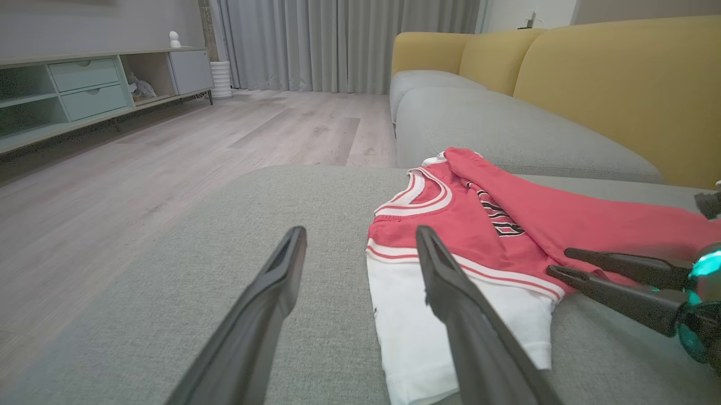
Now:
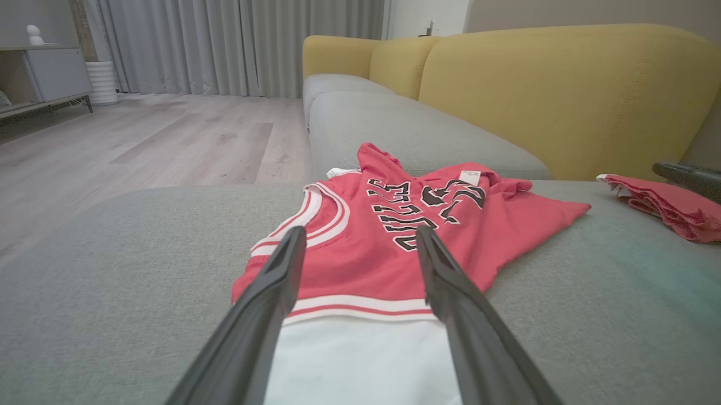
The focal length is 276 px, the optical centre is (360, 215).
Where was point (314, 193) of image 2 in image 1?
[417, 176]
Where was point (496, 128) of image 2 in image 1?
[603, 128]
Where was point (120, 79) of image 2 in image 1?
[233, 77]
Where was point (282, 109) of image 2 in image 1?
[368, 105]
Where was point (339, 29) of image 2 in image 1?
[431, 25]
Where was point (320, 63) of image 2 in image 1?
[410, 59]
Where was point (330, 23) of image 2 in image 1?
[422, 19]
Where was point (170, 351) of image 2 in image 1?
[330, 267]
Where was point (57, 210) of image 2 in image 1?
[191, 182]
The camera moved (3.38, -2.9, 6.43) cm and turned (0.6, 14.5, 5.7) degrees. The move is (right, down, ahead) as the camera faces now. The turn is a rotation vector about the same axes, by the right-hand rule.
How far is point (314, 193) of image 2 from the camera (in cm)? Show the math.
In image 1: (417, 176)
Lens distortion: small
Without the rotation = (417, 176) rotated by (-0.6, -14.5, -5.7) degrees = (343, 178)
Shift in x = 343 − 314 = 29 px
Pixels from centre = 343 − 360 = -17 px
Depth = (focal length × move right − pixels from centre × move ahead) / shift = (276 × 3.38 − (-17) × 6.43) / 29 = (932.88 − (-109.31)) / 29 = 1042.19 / 29 = 35.9 cm
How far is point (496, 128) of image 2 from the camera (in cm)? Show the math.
In image 1: (603, 128)
Lens distortion: too large to triangulate
Depth by eye ≈ 93.8 cm
